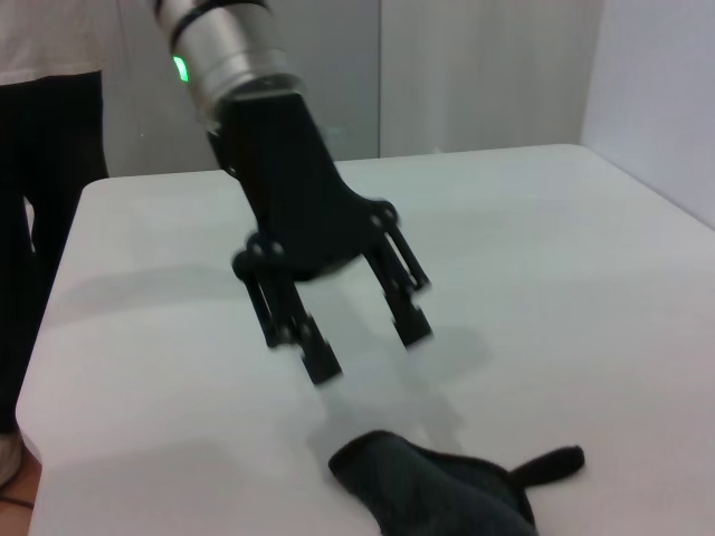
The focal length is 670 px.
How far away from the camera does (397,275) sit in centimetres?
34.6

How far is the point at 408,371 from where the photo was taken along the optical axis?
0.46m

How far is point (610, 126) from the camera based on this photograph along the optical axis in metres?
0.78

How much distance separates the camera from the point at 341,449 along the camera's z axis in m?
0.38

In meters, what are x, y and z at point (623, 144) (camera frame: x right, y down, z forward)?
(0.288, -0.140, 0.759)

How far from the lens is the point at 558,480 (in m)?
0.38

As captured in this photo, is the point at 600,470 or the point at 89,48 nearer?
the point at 600,470

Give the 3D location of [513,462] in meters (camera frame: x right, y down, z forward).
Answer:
(0.084, 0.110, 0.387)

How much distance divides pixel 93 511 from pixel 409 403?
18.9 centimetres

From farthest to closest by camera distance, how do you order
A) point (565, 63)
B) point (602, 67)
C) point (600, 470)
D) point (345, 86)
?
1. point (345, 86)
2. point (565, 63)
3. point (602, 67)
4. point (600, 470)

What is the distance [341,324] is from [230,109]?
21.3 centimetres

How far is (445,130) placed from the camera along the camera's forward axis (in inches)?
58.76

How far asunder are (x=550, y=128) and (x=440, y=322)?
28.26 inches

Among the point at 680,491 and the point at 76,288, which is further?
the point at 76,288

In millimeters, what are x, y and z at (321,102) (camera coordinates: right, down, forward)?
(-118, -450, 1814)

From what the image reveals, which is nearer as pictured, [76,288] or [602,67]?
[76,288]

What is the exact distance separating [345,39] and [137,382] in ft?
4.79

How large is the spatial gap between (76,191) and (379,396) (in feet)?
3.22

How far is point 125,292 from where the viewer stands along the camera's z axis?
53.9 cm

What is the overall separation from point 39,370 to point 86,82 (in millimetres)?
835

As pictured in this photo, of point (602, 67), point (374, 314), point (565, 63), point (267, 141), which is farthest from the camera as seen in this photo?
point (565, 63)

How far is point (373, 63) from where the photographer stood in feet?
5.84

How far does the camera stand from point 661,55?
0.69 metres
